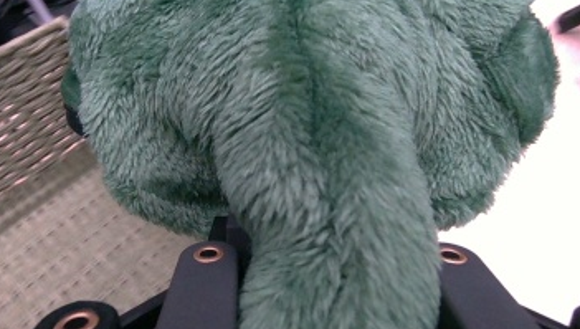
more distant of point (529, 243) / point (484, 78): point (529, 243)
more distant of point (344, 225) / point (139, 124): point (139, 124)
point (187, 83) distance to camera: 8 centimetres
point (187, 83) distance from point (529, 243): 32 centimetres
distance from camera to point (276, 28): 8 centimetres
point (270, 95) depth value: 7 centimetres
